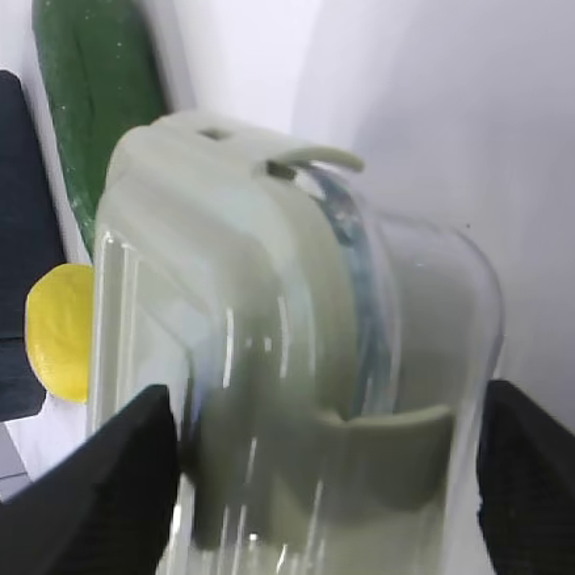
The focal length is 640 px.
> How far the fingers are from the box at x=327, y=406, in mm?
34 mm.
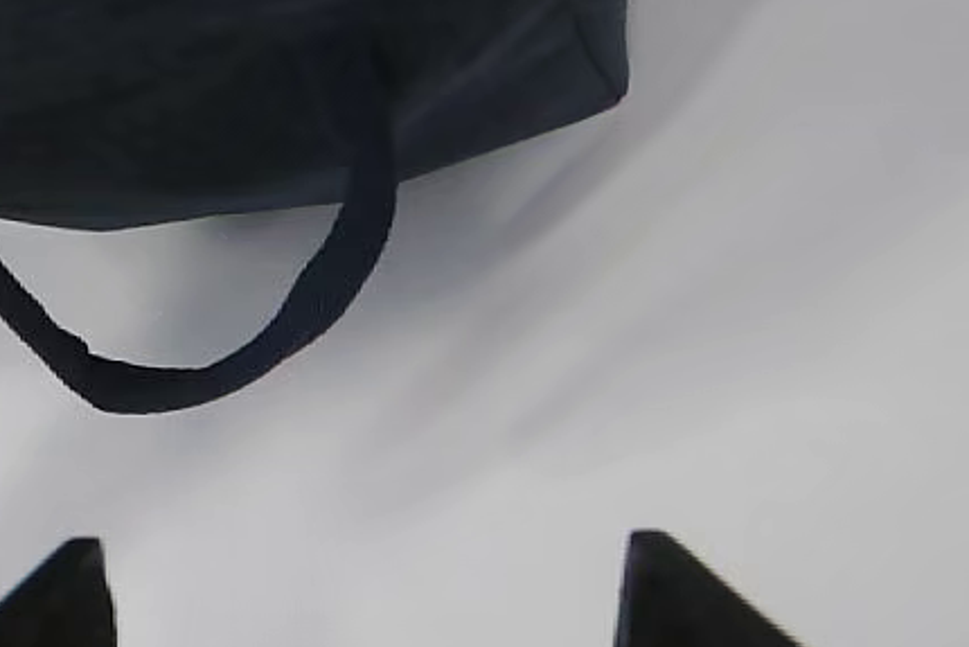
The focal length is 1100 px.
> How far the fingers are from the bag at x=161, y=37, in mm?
180 mm.
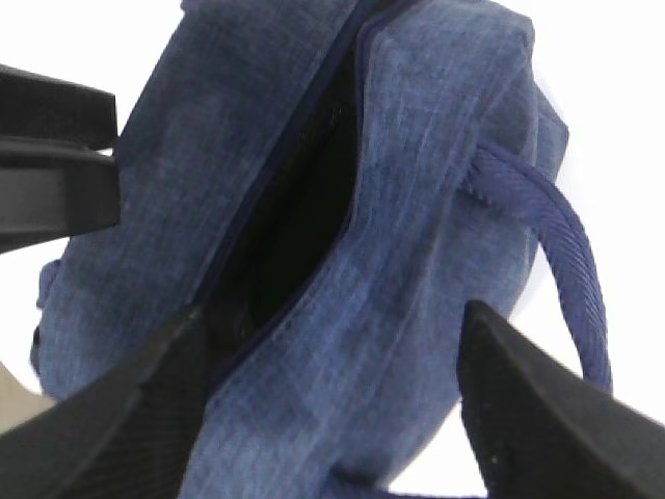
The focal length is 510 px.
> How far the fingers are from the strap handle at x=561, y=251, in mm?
71 mm.
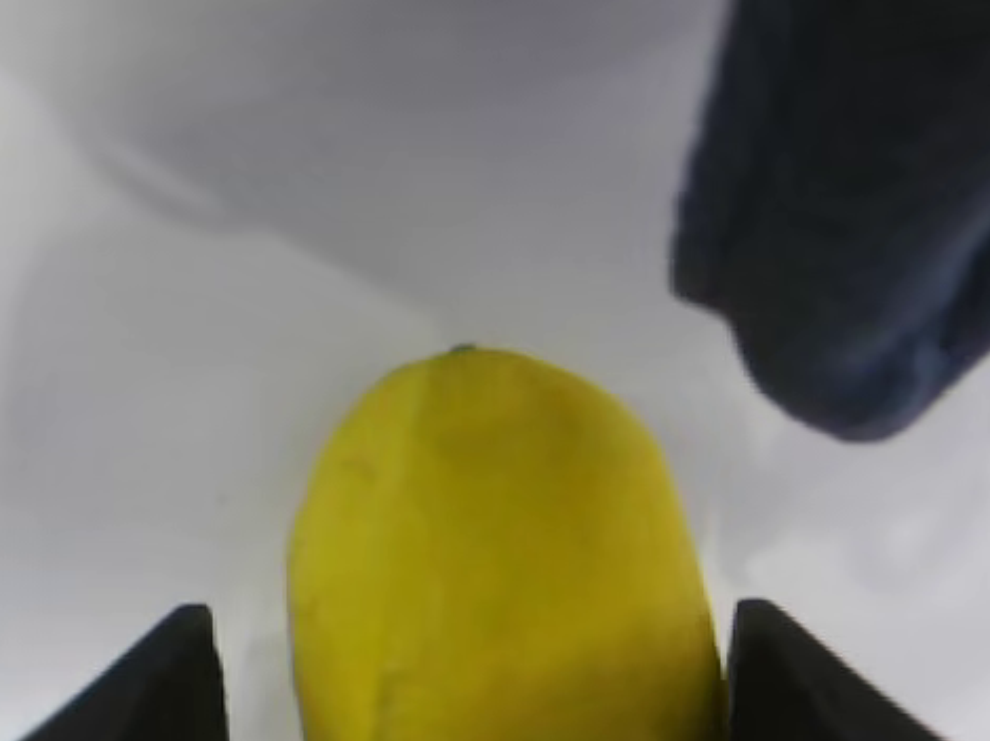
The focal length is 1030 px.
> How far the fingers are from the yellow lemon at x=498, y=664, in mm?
20 mm.
